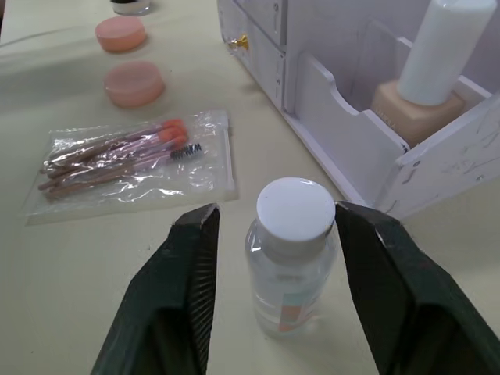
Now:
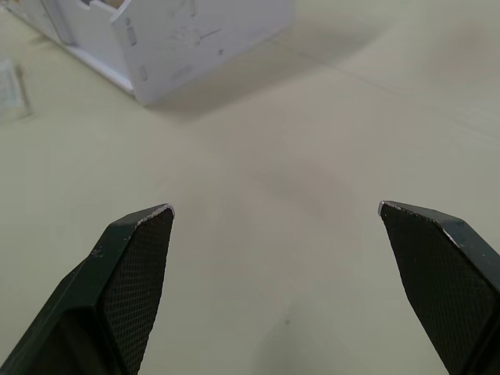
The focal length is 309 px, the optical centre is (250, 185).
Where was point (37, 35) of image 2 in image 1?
[249, 82]
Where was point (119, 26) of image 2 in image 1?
[406, 168]
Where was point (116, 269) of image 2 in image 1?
on the gripper
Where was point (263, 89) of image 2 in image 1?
out of view
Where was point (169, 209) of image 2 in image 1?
on the gripper
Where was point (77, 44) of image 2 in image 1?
[298, 117]
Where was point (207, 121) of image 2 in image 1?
hidden
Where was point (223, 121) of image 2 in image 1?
[477, 296]
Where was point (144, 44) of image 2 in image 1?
[414, 180]
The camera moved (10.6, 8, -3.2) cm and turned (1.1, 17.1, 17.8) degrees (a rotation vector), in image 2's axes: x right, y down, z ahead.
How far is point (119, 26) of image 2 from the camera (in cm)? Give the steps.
Same point in image 1: (406, 168)
Lens distortion: small
Without the rotation = (406, 168) rotated by (-1.1, -17.1, -17.8) degrees = (294, 146)
Disparity in x = 294 - 119 = 175 px
Pixels from centre = 294 - 250 = 44 px
Depth = (focal length * move right - pixels from centre * move ahead) / disparity = (309 * 10.6 - 44 * (-3.2)) / 175 = (3275.4 - (-140.8)) / 175 = 3416.2 / 175 = 19.5 cm
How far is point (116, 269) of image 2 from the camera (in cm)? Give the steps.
Same point in image 1: it moves with the camera, so can't triangulate
Depth: about 6.2 cm
